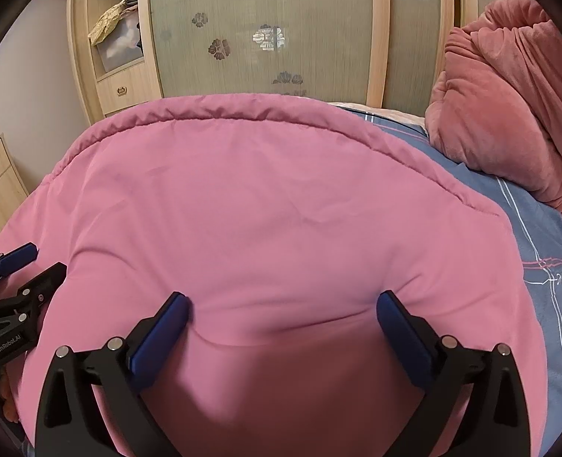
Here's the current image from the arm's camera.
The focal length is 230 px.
<question>Compute the depth difference, the spot at (171, 203) minus the spot at (208, 348). Tell me briefly.</question>
<answer>Around 3.0 centimetres, I think.</answer>
<question>Compute the depth difference, the spot at (328, 70) minus the spot at (234, 154). Tell me briefly.</question>
<answer>Around 41.4 centimetres, I think.</answer>
<question>Camera-to-spot at (354, 253) range? Tell me briefly.</question>
<answer>The spot at (354, 253) sits about 11.5 centimetres away.</answer>
